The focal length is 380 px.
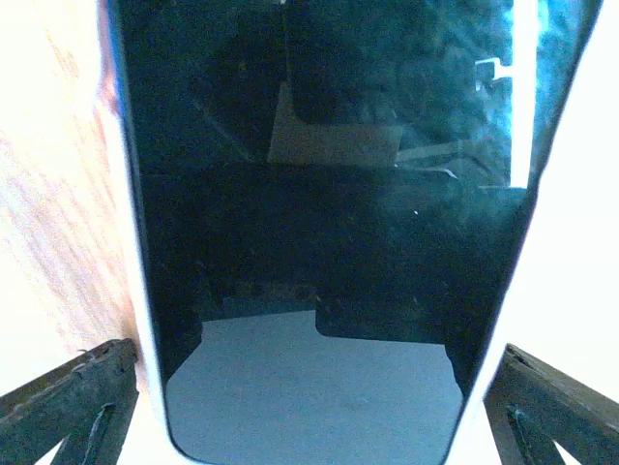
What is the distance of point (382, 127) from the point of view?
62mm

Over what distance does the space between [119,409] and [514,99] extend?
0.102 meters

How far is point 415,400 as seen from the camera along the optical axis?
0.272ft

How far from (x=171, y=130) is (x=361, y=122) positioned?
0.106ft

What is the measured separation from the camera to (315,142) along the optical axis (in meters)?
0.064

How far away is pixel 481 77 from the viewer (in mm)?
59

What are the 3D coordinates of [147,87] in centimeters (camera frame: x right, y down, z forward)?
(-2.7, -2.4, 6.3)

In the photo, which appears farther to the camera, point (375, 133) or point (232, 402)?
point (232, 402)

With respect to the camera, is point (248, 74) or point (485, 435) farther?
point (485, 435)

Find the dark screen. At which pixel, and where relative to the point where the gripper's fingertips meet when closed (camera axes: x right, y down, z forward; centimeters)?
(319, 242), offset (0.2, -3.1, -2.5)

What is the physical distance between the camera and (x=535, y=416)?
7.2 centimetres

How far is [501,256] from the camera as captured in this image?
0.228 feet

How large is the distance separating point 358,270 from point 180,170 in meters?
0.037

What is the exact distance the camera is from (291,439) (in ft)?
0.300

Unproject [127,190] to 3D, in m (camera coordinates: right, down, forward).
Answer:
(-0.033, -0.007, 0.070)

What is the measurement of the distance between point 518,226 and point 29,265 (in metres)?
0.104

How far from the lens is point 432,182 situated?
0.214 ft

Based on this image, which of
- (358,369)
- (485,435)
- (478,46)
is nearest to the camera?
(478,46)
